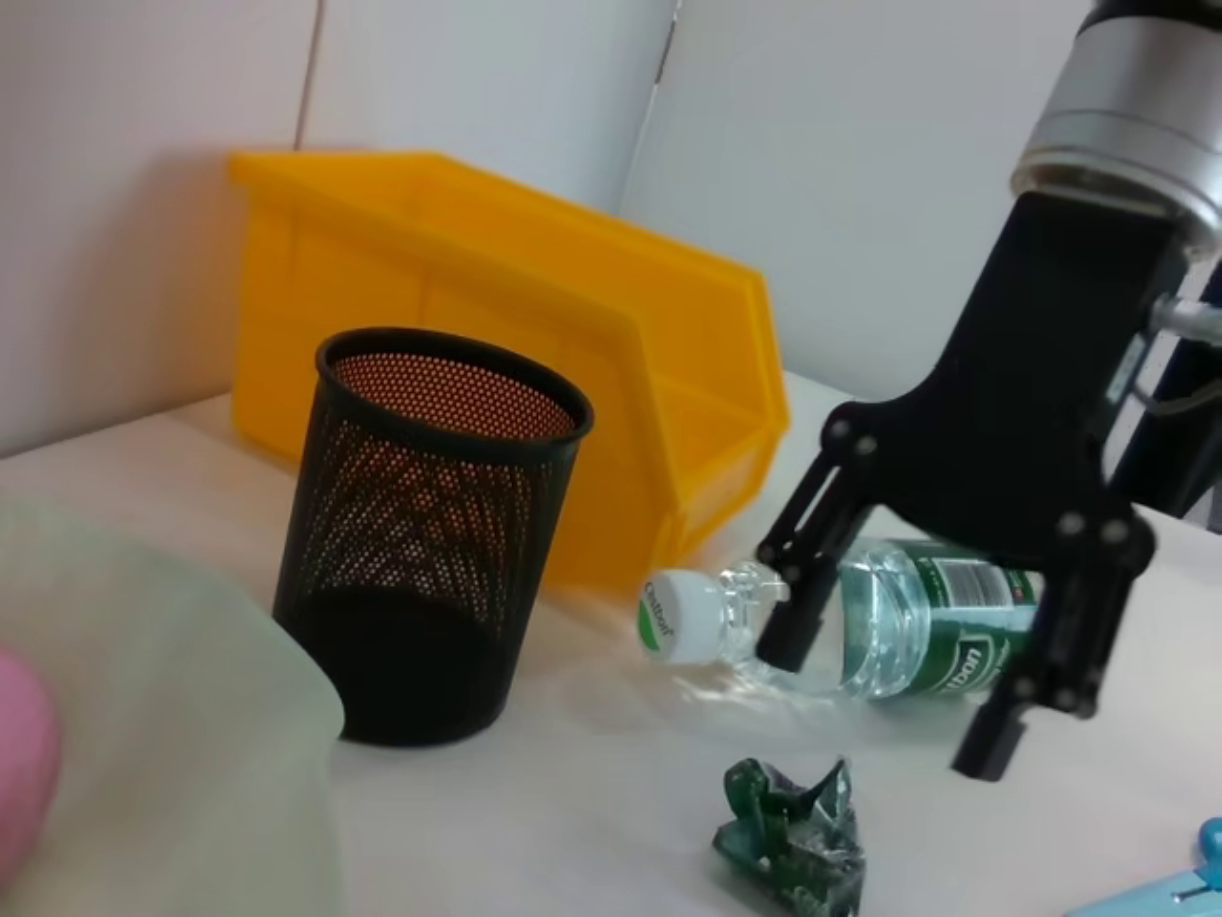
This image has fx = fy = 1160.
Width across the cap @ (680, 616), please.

0.029 m.

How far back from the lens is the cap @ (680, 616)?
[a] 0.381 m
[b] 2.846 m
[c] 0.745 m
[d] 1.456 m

a

